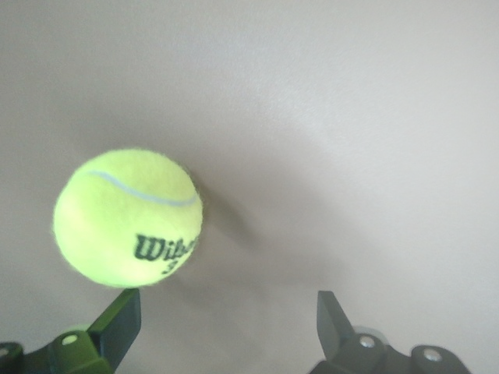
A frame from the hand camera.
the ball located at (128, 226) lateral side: left
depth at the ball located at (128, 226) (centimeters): 12.0
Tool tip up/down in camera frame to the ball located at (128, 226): up
